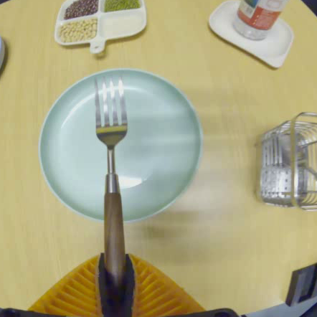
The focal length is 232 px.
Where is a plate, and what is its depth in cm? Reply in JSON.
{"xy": [154, 108], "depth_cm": 28.9}
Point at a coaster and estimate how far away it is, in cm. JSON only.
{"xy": [276, 47], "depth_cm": 27.7}
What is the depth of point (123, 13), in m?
0.327
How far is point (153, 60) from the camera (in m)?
0.314
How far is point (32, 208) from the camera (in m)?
0.295
